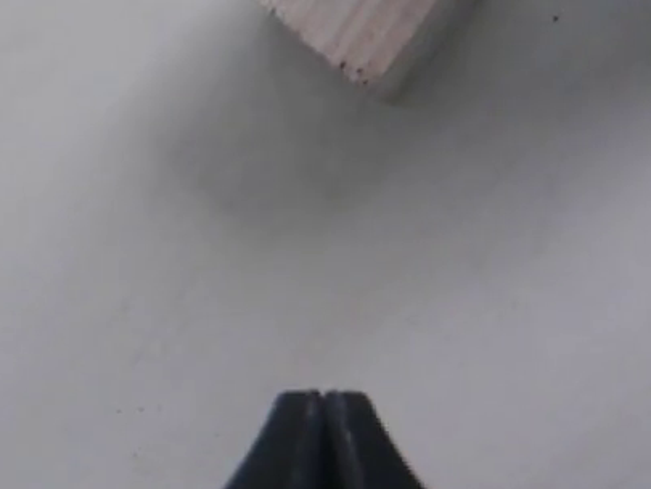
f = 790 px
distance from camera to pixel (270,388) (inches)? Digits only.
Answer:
10.2
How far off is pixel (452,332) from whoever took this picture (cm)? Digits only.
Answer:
24.3
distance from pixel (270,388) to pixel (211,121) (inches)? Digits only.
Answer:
3.5
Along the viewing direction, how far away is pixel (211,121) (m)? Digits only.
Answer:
0.251
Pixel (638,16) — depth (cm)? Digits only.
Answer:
22.1
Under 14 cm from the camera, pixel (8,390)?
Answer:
no
